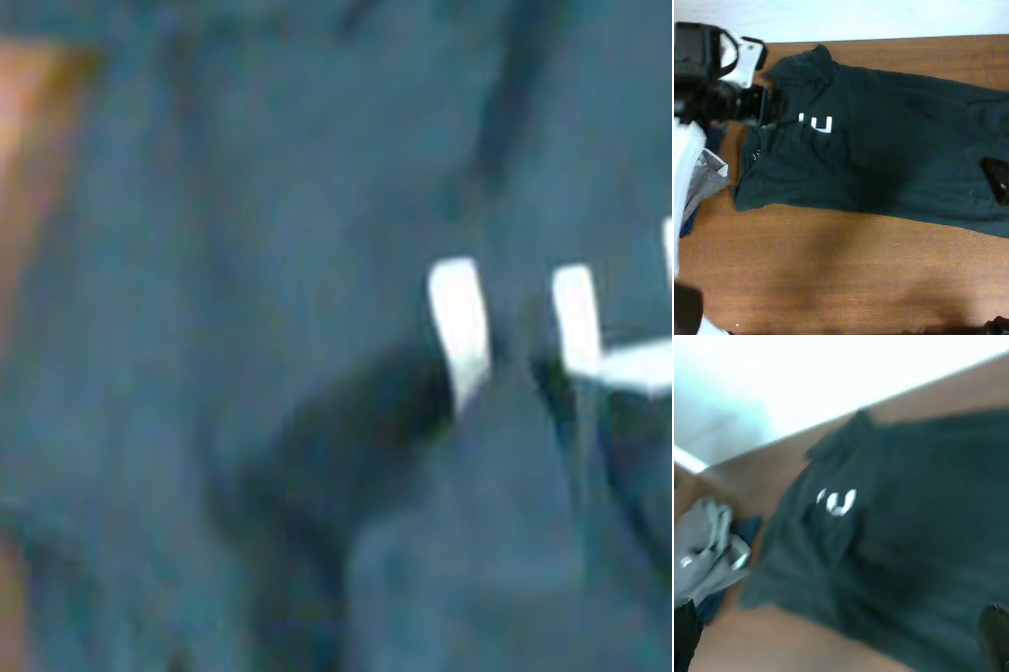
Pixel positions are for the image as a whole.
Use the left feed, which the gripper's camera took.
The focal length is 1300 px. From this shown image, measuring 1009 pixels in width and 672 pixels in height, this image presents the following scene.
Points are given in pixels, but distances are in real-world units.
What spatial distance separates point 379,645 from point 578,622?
0.05 metres

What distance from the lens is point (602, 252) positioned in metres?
0.35

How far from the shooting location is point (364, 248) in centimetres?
34.6

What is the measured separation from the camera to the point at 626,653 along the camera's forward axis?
0.31m

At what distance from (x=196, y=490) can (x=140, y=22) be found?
0.13 meters

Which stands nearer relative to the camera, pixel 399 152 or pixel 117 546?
pixel 117 546

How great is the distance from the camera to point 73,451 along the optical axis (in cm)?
32.9

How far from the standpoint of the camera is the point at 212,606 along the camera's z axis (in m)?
0.32

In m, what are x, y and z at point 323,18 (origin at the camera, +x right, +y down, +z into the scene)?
(-0.002, -0.085, 0.359)

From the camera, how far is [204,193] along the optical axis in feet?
1.14

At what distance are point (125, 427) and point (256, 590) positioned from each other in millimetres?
52

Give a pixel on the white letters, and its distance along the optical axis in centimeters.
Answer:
(590, 323), 34.6 centimeters

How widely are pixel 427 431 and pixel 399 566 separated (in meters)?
0.05

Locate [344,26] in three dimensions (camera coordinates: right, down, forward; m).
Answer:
(0.004, -0.083, 0.359)

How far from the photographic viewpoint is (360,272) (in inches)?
13.56

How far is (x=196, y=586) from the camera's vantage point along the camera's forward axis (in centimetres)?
32.0
